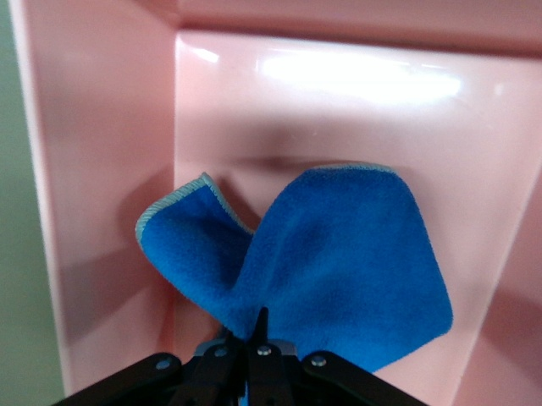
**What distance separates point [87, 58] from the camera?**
0.138 meters.

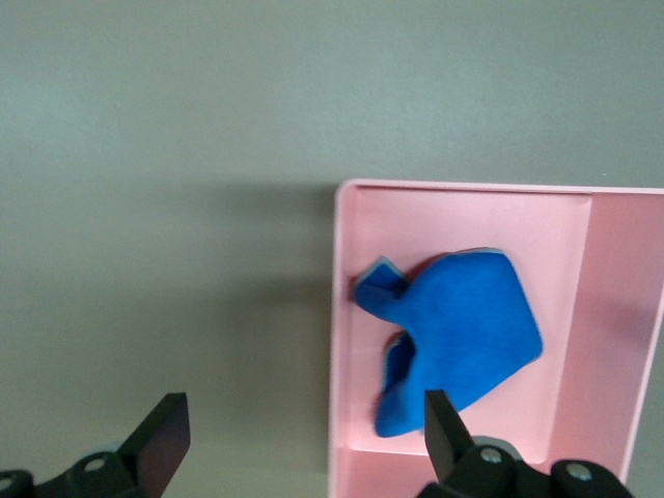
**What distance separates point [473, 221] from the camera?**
0.391 meters.

